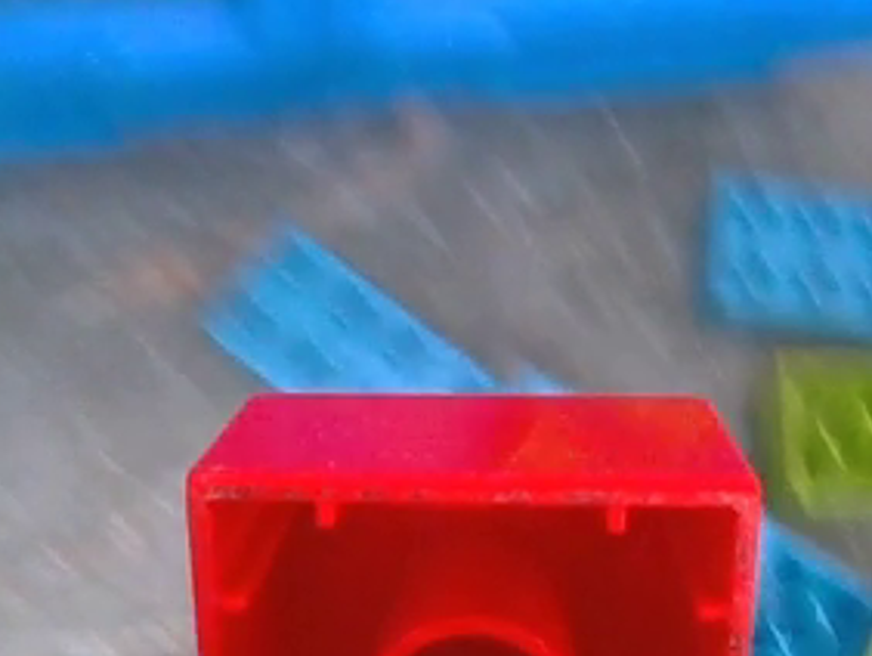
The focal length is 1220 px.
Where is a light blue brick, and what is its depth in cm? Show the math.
Pixel: (802, 261)
Opposite edges: (830, 337), (850, 193)
Size in the image = √((850 − 830)² + (337 − 193)²) = 145 px
Actual size ≈ 3.6 cm
Distance from the camera = focal length × actual size ÷ size in the image = 1220 × 3.6 ÷ 145 = 30.3 cm
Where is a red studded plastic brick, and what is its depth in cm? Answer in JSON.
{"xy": [474, 608], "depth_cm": 6.5}
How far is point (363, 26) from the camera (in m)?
0.24
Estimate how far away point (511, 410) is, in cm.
8.0
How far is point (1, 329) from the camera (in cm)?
27.9
